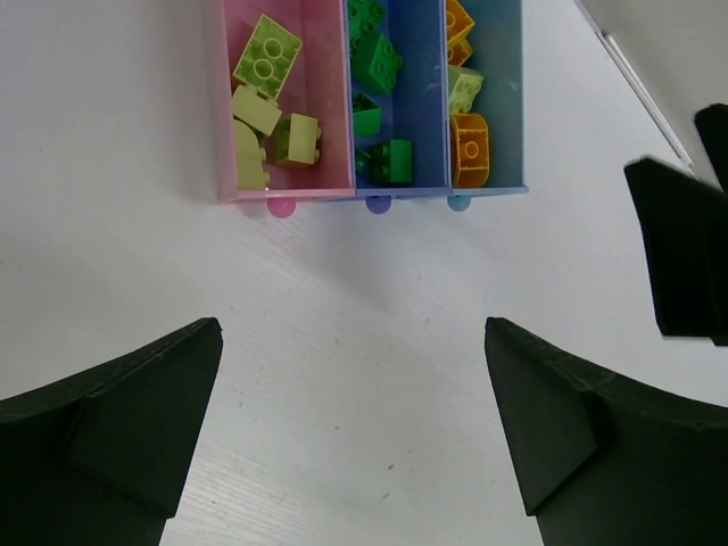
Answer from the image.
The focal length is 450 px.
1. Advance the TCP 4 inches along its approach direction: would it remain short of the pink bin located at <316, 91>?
yes
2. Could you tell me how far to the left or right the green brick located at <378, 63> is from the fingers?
0.6 inches to the right to line up with the green brick located at <378, 63>.
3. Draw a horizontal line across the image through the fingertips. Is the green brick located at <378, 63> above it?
Yes.
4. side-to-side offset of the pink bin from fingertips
1.2 inches to the left, more or less.
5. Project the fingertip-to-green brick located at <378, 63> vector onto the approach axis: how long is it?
About 9.8 inches along the axis.
